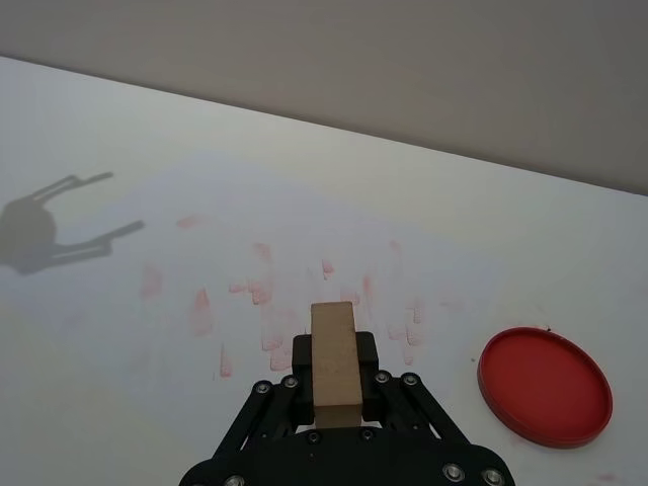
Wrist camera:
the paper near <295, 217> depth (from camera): 32.3cm.
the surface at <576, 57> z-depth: 30.0cm.
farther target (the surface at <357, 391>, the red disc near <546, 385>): The red disc near <546, 385>.
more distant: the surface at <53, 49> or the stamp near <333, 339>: The surface at <53, 49>.
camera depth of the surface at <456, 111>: 36.5cm.
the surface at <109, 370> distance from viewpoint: 24.2cm.
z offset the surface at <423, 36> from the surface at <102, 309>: 6.7cm.
